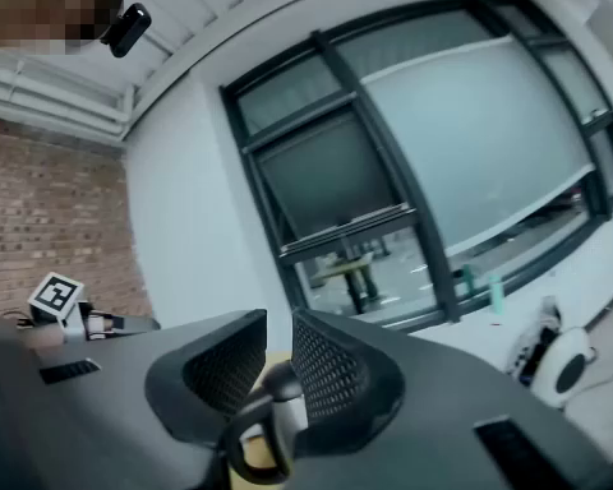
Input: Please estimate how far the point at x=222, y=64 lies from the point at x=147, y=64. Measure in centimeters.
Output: 78.2 cm
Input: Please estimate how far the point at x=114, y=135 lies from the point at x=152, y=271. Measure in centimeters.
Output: 135.2 cm
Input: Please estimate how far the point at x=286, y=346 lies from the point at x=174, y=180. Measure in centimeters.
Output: 133.5 cm
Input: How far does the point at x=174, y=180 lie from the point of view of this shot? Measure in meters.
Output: 1.134 m
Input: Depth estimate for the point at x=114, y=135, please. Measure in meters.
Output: 1.082 m
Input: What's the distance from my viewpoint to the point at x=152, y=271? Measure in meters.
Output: 1.326 m
